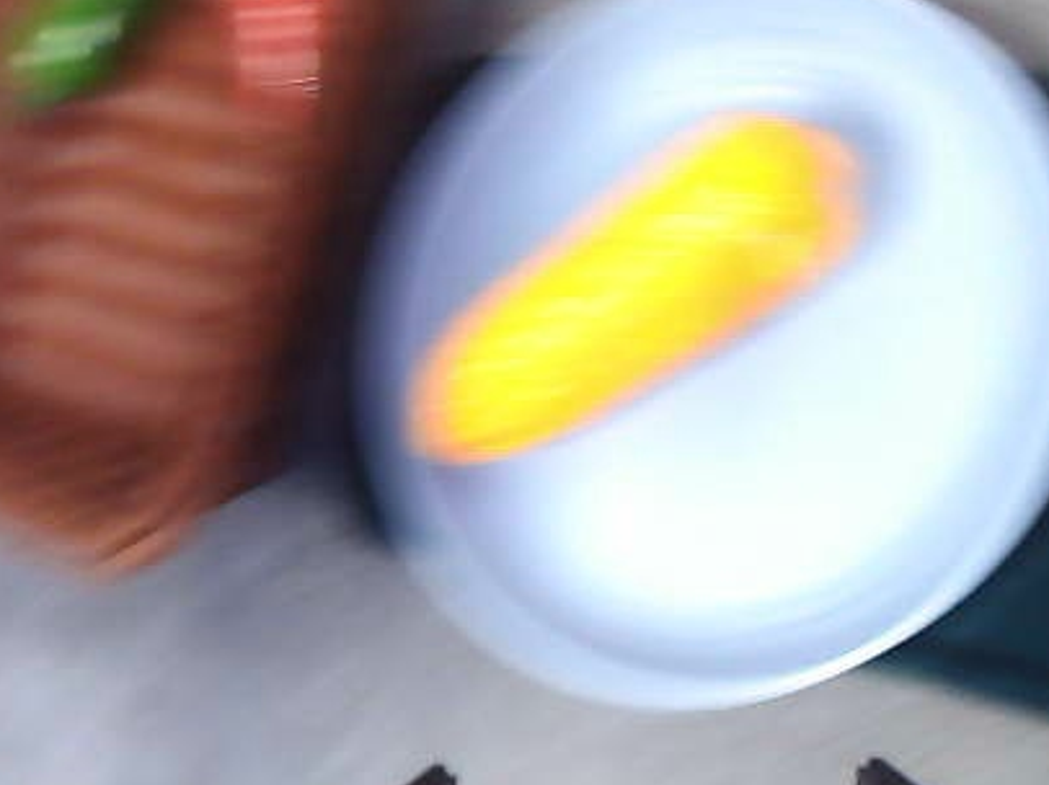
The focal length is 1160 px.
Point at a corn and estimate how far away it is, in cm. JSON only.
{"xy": [634, 287], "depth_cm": 30.2}
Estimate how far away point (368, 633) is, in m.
0.374
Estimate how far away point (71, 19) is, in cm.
41.1
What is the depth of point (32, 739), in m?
0.425
